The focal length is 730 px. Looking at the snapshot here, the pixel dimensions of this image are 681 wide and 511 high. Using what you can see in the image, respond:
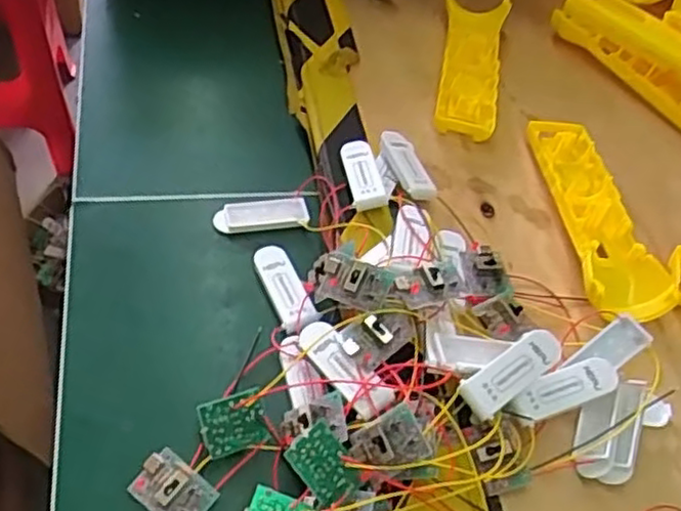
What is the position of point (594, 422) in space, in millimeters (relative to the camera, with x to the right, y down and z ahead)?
(133, 87, 386)

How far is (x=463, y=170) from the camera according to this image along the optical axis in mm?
485

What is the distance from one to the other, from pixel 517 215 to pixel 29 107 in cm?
113.9

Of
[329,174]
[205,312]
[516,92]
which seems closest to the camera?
[205,312]

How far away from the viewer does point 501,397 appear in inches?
13.79

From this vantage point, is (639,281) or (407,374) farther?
(639,281)

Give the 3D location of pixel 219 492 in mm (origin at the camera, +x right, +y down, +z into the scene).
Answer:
(-57, 112, 345)

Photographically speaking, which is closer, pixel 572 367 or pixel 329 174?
pixel 572 367

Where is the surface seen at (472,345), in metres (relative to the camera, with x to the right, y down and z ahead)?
(0.067, 0.046, 0.372)

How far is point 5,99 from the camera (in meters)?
1.29

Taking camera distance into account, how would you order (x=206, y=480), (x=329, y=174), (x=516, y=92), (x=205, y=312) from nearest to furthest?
1. (x=206, y=480)
2. (x=205, y=312)
3. (x=329, y=174)
4. (x=516, y=92)

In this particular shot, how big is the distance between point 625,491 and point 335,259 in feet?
0.60

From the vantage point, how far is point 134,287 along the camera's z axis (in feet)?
1.37

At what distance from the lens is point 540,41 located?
592 millimetres

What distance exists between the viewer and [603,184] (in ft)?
1.55

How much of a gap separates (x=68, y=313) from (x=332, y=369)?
6.04 inches

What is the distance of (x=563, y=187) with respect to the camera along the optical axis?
1.533 feet

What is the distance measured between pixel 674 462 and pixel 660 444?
10mm

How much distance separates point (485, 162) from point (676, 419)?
0.657ft

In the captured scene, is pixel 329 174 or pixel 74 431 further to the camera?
pixel 329 174

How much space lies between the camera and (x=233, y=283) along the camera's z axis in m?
0.43

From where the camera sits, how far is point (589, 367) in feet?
1.23

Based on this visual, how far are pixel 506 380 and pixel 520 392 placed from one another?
0.036ft
